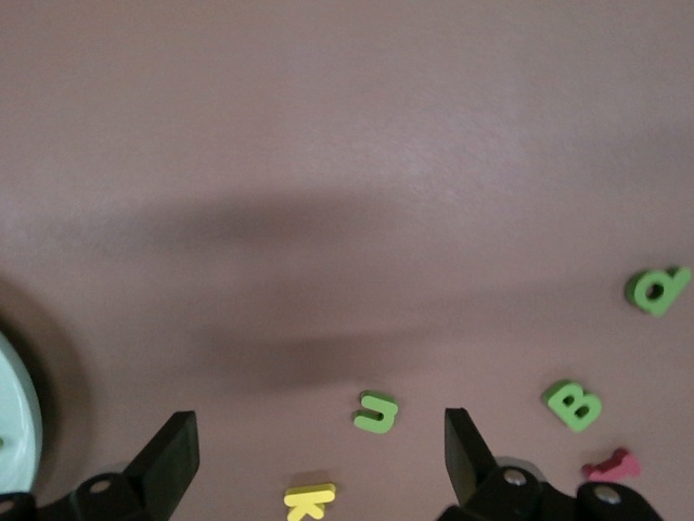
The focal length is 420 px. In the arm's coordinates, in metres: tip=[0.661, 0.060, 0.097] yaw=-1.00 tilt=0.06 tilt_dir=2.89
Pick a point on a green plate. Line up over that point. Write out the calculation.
Green plate: pixel (20, 413)
Spot straight below the gripper: (337, 332)
Error right in the picture ≈ -0.204 m
Error up in the picture ≈ -0.050 m
Picture right, in the arm's axes = (cos(yaw), sin(yaw)) = (cos(-1.00), sin(-1.00)) = (0.540, -0.841)
Picture up, in the arm's axes = (-sin(yaw), cos(yaw)) = (0.841, 0.540)
Move = error right · picture right + error up · picture up = -0.204 · (0.540, -0.841) + (-0.050) · (0.841, 0.540) = (-0.152, 0.145) m
Goal = tip + move = (0.661, 0.060) + (-0.152, 0.145) = (0.509, 0.205) m
Distance to move = √((-0.152)² + 0.145²) = 0.210 m
Lined up to begin with (within 0.02 m)? 0.210 ≥ 0.02, so no
